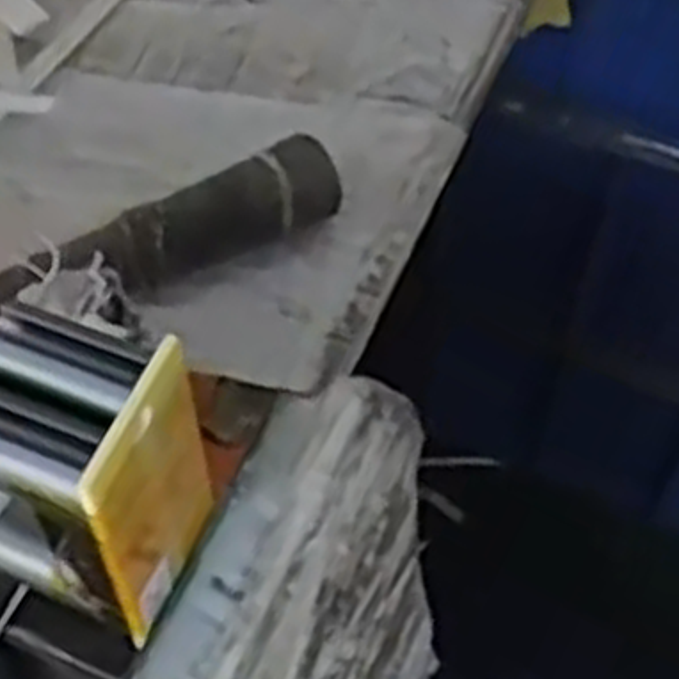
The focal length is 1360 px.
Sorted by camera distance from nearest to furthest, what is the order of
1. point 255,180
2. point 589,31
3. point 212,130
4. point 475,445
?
point 255,180
point 212,130
point 589,31
point 475,445

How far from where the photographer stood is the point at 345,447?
0.924 ft

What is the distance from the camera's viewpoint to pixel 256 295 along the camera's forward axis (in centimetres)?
45.6

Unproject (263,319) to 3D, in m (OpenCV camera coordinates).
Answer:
(-0.025, -0.007, 0.452)

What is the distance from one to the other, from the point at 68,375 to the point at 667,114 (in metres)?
0.696

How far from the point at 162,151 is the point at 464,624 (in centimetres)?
88.0

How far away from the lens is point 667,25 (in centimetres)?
80.4

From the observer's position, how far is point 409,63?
1.695ft

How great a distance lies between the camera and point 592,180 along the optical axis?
932 millimetres

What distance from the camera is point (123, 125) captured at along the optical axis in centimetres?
49.9

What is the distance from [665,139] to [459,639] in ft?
1.915

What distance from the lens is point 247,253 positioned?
18.20 inches

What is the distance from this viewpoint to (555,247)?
1.016 m

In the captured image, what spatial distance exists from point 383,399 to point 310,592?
4.6 centimetres

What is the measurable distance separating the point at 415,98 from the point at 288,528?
10.61 inches

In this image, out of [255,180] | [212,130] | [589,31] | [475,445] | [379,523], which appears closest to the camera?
[379,523]

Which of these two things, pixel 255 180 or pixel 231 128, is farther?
pixel 231 128

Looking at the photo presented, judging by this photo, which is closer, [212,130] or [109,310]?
[109,310]

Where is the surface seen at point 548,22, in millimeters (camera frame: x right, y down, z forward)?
(129, -197, 845)

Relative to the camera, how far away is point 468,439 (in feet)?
4.241

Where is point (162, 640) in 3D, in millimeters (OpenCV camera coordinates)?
(-33, 57, 255)

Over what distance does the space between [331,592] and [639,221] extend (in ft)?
2.367

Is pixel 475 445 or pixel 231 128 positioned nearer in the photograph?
pixel 231 128
